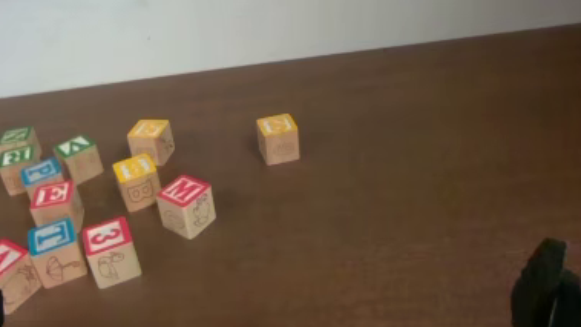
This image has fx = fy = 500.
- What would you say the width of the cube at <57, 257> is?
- approx. 3.0 cm
